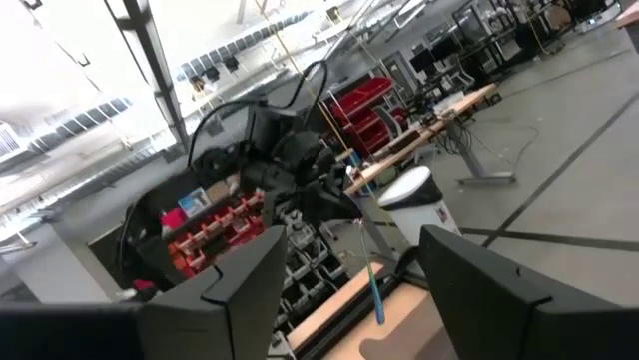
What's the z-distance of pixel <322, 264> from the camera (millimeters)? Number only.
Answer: 2377
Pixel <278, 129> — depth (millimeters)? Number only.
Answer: 496
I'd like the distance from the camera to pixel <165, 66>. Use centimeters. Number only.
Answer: 255.7
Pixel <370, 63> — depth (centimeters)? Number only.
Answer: 508.2
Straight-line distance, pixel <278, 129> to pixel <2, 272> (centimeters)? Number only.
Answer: 559.4
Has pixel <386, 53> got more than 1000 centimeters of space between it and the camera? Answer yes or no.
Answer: No.
